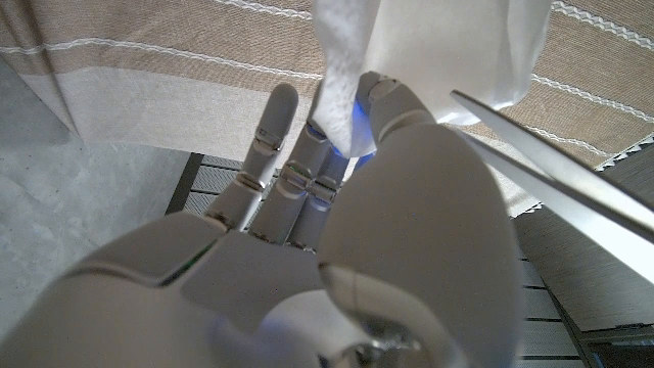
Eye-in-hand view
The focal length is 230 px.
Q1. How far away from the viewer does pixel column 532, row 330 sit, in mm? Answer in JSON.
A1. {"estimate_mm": 1437}

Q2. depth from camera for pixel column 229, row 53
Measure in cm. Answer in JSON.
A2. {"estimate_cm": 48.2}

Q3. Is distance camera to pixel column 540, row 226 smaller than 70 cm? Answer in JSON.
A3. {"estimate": false}

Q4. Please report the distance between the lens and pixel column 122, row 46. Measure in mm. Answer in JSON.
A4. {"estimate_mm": 475}

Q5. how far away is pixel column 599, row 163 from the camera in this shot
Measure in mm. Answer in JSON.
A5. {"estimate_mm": 684}

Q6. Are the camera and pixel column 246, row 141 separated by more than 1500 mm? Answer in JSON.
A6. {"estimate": false}

